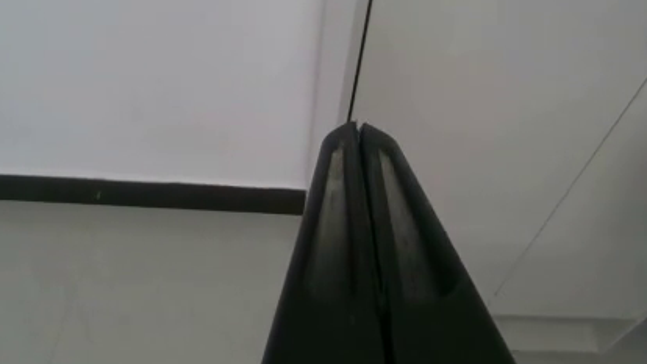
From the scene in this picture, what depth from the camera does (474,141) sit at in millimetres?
396

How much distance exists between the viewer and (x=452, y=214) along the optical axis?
47.0 centimetres

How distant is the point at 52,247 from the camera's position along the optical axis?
748mm

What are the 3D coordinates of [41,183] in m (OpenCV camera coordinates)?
(-0.424, 0.002, 0.755)

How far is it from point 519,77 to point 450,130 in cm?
6.3

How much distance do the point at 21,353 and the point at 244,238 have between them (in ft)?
1.091

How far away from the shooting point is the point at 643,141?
0.409m

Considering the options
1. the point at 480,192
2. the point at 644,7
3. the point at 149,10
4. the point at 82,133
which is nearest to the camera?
the point at 644,7

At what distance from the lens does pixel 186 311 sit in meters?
0.719

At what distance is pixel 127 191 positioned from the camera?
30.52 inches

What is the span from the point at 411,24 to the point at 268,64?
33.6 cm

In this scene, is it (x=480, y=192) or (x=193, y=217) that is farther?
(x=193, y=217)

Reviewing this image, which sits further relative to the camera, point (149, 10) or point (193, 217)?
point (193, 217)

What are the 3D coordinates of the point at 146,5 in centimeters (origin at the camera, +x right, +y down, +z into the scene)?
(-19.8, -19.7, 55.5)

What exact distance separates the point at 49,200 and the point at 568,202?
2.375ft

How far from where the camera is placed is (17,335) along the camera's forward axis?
26.38 inches

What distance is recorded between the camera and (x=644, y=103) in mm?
377

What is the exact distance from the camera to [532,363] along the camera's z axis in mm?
746

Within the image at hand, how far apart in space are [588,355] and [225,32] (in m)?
0.691

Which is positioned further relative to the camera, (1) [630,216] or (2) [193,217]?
(2) [193,217]

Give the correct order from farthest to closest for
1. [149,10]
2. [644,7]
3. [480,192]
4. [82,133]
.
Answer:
[82,133]
[149,10]
[480,192]
[644,7]

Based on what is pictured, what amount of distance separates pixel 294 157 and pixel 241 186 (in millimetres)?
104

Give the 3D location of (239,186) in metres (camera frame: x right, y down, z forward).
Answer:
(-0.130, 0.006, 0.786)
